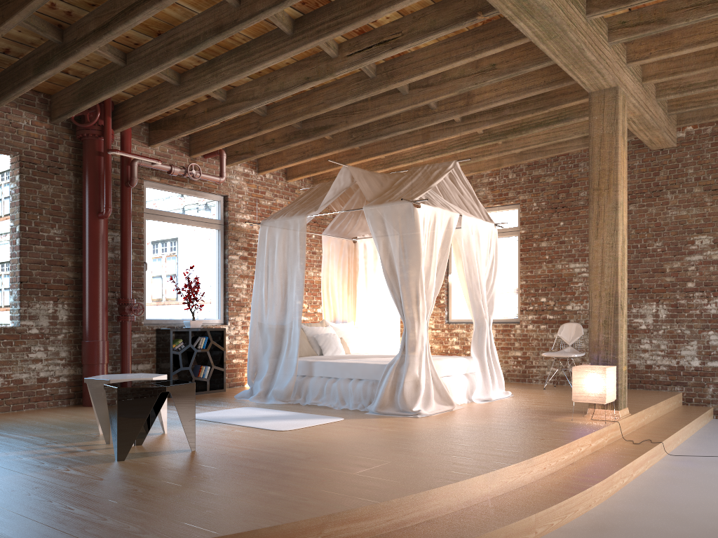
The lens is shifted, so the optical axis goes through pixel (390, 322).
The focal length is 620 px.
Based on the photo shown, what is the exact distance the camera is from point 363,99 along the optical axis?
255 inches

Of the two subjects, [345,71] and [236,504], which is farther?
[345,71]

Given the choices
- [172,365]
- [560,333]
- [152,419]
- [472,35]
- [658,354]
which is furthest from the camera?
[560,333]

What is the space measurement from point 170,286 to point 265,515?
570 cm

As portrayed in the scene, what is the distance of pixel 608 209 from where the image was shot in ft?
19.2

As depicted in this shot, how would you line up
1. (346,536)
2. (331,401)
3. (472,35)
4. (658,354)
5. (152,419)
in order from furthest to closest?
1. (658,354)
2. (331,401)
3. (472,35)
4. (152,419)
5. (346,536)

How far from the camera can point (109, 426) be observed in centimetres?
465

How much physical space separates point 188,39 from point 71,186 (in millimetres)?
2581

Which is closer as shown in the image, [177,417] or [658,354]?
[177,417]

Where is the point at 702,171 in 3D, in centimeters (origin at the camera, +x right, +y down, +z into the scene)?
(392, -190, 775)

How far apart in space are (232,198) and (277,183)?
93cm

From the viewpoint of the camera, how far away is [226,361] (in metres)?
8.58

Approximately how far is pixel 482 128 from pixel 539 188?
185 cm

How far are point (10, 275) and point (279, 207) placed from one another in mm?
3893

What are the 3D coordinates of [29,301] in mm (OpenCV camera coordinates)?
(-3784, -220, 6499)

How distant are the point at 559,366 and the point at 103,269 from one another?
239 inches

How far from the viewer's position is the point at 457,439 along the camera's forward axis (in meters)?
4.78

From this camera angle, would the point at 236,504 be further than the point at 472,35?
No

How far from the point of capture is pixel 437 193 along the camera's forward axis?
7352 millimetres

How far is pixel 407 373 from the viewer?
6036 mm

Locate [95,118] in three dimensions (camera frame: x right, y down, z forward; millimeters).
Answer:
(-3157, -2182, 6620)

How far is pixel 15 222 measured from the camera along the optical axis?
6.49 m

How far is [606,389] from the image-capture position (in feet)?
18.1
